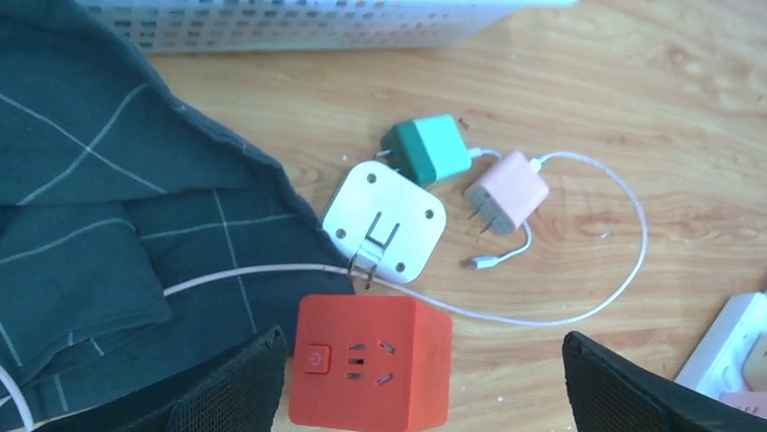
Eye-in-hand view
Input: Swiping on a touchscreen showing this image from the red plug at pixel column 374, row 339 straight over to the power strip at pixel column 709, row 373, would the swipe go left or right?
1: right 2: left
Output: 1
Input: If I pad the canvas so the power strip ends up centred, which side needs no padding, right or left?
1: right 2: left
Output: 2
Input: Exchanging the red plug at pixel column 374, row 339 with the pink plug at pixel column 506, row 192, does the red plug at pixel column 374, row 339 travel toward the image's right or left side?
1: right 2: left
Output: 1
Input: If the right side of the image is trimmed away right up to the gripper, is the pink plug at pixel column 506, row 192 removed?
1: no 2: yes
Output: 2
